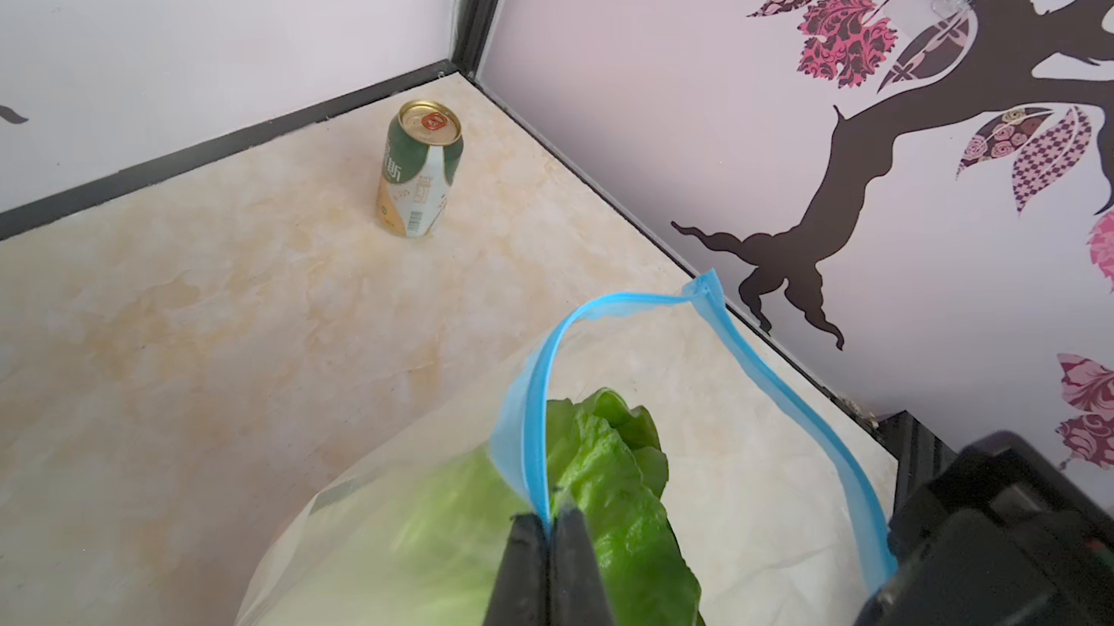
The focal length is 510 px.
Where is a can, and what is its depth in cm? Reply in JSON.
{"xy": [420, 157], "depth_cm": 42.6}
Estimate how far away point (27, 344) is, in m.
0.335
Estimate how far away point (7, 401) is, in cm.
31.4
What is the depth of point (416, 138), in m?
0.421
